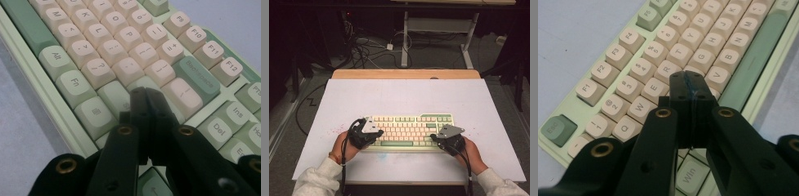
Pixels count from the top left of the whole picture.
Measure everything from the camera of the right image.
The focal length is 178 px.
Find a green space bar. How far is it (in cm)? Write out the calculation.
Pixel: (751, 70)
Opposite edges: (745, 55), (764, 65)
Size in the image = √((764 - 745)² + (65 - 55)²) = 21 px
Physical size ≈ 1.6 cm
Depth = focal length × physical size / size in the image = 178 × 1.6 / 21 = 13.6 cm
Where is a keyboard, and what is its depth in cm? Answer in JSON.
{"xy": [673, 52], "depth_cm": 14.8}
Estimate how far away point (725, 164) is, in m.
0.074
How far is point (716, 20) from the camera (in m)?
0.163
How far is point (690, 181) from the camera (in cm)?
11.2
